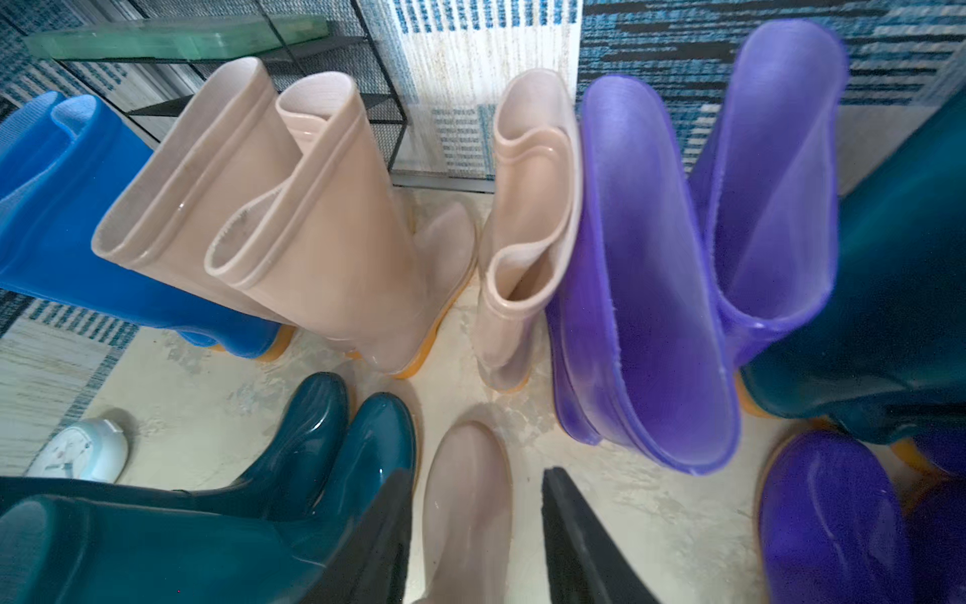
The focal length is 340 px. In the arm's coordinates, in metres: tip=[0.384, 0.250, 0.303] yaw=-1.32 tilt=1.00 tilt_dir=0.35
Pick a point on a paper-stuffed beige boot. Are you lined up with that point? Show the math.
Paper-stuffed beige boot: at (531, 149)
Spot straight below the gripper: (525, 507)
Error right in the image ~ 0.025 m
Error up in the image ~ 0.164 m
Image right, in the arm's axes = (cos(yaw), sin(yaw)) = (cos(-1.32), sin(-1.32)) = (0.248, -0.969)
Image up, in the arm's axes = (-sin(yaw), cos(yaw)) = (0.969, 0.248)
Move = error right * image right + error up * image up = 0.025 * (0.248, -0.969) + 0.164 * (0.969, 0.248) = (0.165, 0.016) m
Target = tip + move = (0.384, 0.250) + (0.165, 0.016) = (0.549, 0.266) m
Length of the move = sqrt(0.165**2 + 0.016**2) = 0.166 m
Lined up (within 0.02 m)? 0.166 >= 0.02, so no
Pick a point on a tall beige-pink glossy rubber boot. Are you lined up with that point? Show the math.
Tall beige-pink glossy rubber boot: at (468, 506)
Spot straight below the gripper: (525, 507)
Error right in the image ~ -0.051 m
Error up in the image ~ 0.000 m
Image right, in the arm's axes = (cos(yaw), sin(yaw)) = (cos(-1.32), sin(-1.32)) = (0.248, -0.969)
Image up, in the arm's axes = (-sin(yaw), cos(yaw)) = (0.969, 0.248)
Move = error right * image right + error up * image up = -0.051 * (0.248, -0.969) + 0.000 * (0.969, 0.248) = (-0.013, 0.049) m
Target = tip + move = (0.384, 0.250) + (-0.013, 0.049) = (0.371, 0.299) m
Length of the move = sqrt((-0.013)**2 + 0.049**2) = 0.051 m
Lined up (within 0.02 m)? 0.051 >= 0.02, so no
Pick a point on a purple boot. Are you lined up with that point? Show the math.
Purple boot: at (833, 542)
Spot straight below the gripper: (525, 507)
Error right in the image ~ 0.232 m
Error up in the image ~ -0.021 m
Image right, in the arm's axes = (cos(yaw), sin(yaw)) = (cos(-1.32), sin(-1.32)) = (0.248, -0.969)
Image up, in the arm's axes = (-sin(yaw), cos(yaw)) = (0.969, 0.248)
Move = error right * image right + error up * image up = 0.232 * (0.248, -0.969) + (-0.021) * (0.969, 0.248) = (0.037, -0.230) m
Target = tip + move = (0.384, 0.250) + (0.037, -0.230) = (0.421, 0.020) m
Length of the move = sqrt(0.037**2 + (-0.230)**2) = 0.233 m
Lined up (within 0.02 m)? 0.233 >= 0.02, so no
